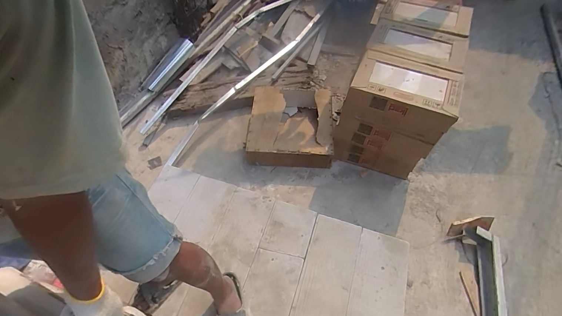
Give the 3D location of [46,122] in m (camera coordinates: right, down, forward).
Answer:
(-0.169, -0.025, 0.195)

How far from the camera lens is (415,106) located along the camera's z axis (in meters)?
1.001

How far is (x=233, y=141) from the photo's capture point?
1.579m

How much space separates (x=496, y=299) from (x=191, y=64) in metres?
2.117

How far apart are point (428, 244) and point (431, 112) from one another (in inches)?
23.81

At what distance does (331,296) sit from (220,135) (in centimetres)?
105.5

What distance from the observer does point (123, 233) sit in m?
0.495

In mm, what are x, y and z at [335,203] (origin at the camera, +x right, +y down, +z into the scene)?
(264, 219, 1310)

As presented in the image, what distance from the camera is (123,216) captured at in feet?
1.579

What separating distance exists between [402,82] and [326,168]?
1.833 feet

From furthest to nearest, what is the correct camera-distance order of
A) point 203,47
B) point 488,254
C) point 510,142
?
point 203,47, point 510,142, point 488,254

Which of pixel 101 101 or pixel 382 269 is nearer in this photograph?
pixel 101 101

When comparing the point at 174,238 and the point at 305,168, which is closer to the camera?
the point at 174,238

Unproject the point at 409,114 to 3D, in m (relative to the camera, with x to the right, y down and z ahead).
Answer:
(0.489, -0.165, 1.030)

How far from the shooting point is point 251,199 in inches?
50.08

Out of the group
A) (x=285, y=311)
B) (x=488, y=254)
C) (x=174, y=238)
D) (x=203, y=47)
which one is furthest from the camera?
(x=203, y=47)

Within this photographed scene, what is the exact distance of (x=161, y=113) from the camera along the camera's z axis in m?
1.708

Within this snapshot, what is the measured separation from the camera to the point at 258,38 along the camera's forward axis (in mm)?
2078

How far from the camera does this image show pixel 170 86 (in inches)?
72.27

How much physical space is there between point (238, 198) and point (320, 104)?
66.6 cm

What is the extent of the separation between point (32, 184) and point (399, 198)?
136.7 cm

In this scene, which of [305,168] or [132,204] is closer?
[132,204]

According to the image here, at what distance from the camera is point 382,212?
1.294m
